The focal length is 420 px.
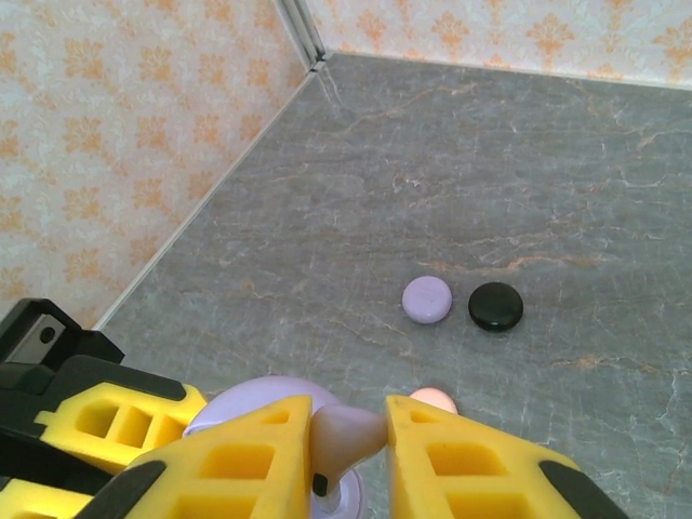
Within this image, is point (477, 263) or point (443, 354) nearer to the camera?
point (443, 354)

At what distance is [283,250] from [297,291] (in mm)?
69

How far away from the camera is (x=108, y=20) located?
54.3cm

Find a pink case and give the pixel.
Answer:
[434,398]

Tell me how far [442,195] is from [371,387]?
238 mm

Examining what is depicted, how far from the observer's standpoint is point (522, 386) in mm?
365

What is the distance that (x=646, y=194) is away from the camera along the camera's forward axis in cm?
41.9

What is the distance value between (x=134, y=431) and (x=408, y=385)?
1.000 ft

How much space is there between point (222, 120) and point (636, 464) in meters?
0.71

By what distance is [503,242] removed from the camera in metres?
0.44

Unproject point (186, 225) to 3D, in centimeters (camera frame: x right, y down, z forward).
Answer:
(-24.9, -4.6, 64.0)

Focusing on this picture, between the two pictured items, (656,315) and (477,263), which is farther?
(477,263)

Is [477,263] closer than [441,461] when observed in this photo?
No

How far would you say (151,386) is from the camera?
13.6cm

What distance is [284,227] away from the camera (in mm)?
564

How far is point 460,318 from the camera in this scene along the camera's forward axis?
1.369 ft

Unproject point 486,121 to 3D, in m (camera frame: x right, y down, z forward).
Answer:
(0.175, -0.173, 0.542)

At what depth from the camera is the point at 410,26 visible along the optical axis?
0.64 m

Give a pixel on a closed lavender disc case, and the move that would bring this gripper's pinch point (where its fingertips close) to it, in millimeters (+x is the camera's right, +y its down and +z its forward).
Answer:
[425, 298], offset (74, 7, 326)
